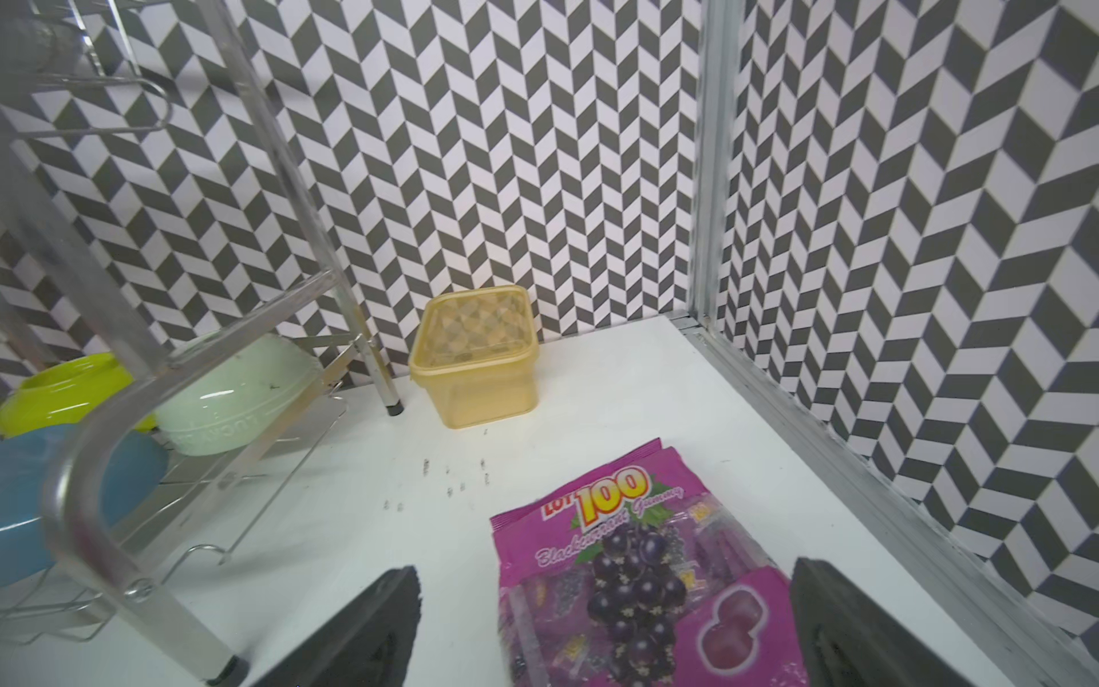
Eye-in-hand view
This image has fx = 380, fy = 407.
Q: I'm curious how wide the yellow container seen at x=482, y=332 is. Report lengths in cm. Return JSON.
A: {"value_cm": 11.4}
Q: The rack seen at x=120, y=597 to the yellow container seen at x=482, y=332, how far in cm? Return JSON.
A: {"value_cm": 34.0}
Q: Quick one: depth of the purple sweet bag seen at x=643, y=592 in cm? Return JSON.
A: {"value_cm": 19.1}
